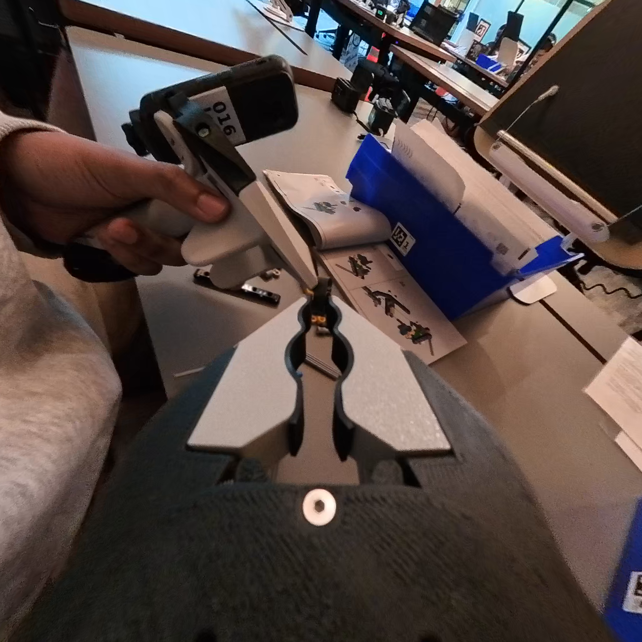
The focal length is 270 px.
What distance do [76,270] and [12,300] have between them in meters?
0.058

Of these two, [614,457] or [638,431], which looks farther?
[638,431]

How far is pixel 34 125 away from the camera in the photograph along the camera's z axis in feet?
0.495

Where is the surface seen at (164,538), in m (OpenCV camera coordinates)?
(-0.026, 0.037, 0.046)

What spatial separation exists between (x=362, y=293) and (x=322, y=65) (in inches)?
35.52

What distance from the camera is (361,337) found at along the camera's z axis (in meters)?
0.100

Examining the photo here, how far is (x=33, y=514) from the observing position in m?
0.118

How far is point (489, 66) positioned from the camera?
3537 mm

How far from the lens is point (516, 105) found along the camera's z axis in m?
0.416

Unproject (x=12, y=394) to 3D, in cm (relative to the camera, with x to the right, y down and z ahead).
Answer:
(-14.4, 3.4, 12.5)

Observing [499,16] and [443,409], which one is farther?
[499,16]

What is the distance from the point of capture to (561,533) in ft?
0.788

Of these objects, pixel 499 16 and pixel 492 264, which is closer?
pixel 492 264

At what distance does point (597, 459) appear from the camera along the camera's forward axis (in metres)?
0.305

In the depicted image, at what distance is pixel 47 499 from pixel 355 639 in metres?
0.160

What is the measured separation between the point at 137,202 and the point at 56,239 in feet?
0.192

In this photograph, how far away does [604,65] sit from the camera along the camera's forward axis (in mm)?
358

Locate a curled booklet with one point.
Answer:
[333,222]
